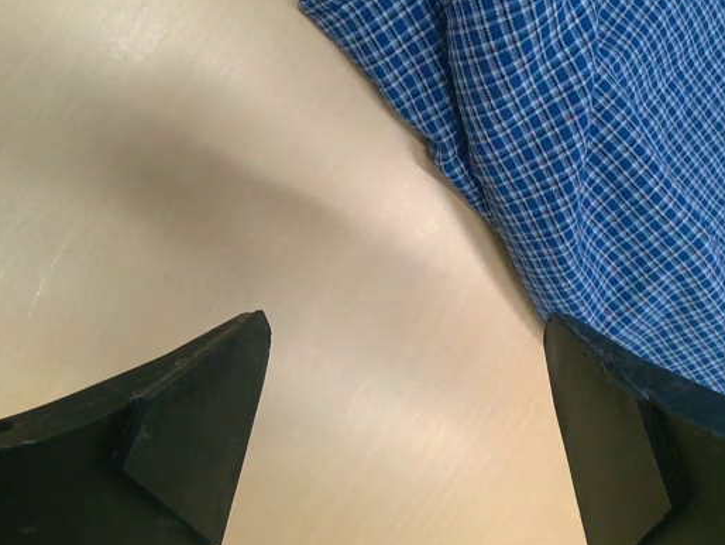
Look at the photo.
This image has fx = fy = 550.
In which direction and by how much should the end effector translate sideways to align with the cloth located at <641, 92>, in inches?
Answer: Right by 4.0 inches.
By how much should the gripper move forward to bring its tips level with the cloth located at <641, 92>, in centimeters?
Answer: 13.3 centimeters.
